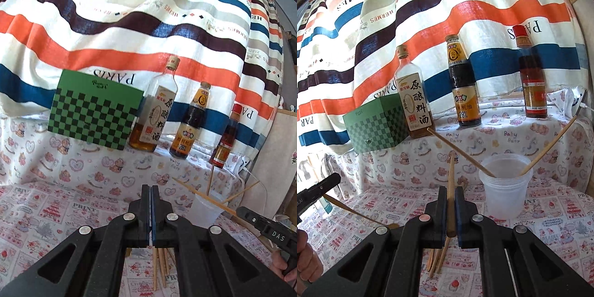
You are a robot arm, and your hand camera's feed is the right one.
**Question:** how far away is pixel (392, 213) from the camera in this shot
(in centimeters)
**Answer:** The camera is 30.8 cm from pixel (392, 213).

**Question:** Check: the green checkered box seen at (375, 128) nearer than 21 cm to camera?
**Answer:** no

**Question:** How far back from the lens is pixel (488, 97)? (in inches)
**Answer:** 11.0 in.

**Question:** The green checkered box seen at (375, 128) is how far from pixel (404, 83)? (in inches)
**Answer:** Roughly 5.3 in in a straight line.

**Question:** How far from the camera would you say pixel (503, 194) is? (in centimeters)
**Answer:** The depth is 19.9 cm.

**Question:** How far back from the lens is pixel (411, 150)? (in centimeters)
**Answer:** About 35.7 cm from the camera.

